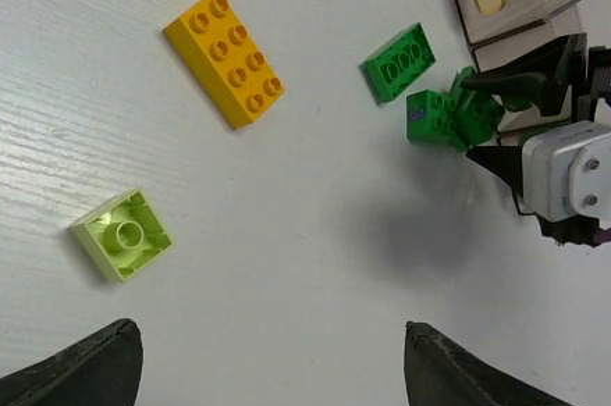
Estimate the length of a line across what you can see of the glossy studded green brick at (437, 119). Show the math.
Actual size ≈ 3.7 cm
Edges: (437, 92), (437, 143)
Size in the image = 143 − 92 = 51 px
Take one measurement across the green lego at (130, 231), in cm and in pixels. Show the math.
Actual size ≈ 3.5 cm
Edges: (91, 258), (155, 215)
Size in the image = √((155 − 91)² + (258 − 215)²) = 77 px
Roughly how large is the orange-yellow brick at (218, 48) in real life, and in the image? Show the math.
Actual size ≈ 6.2 cm
Edges: (190, 9), (265, 112)
Size in the image = √((265 − 190)² + (112 − 9)²) = 127 px
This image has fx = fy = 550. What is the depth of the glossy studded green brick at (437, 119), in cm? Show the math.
Distance = focal length × actual size / size in the image = 550 × 3.7 / 51 = 39.9 cm
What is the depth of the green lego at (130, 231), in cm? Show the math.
Distance = focal length × actual size / size in the image = 550 × 3.5 / 77 = 25.0 cm
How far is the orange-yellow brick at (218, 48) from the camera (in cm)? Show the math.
Distance = focal length × actual size / size in the image = 550 × 6.2 / 127 = 26.9 cm
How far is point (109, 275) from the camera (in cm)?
25.3
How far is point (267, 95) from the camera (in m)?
0.300
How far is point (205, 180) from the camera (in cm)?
29.7
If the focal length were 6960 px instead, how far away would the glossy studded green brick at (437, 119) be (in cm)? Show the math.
Distance = focal length × actual size / size in the image = 6960 × 3.7 / 51 = 504.9 cm
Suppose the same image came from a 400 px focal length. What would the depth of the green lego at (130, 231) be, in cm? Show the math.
Distance = focal length × actual size / size in the image = 400 × 3.5 / 77 = 18.2 cm
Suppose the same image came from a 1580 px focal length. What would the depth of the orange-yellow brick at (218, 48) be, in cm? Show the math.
Distance = focal length × actual size / size in the image = 1580 × 6.2 / 127 = 77.1 cm
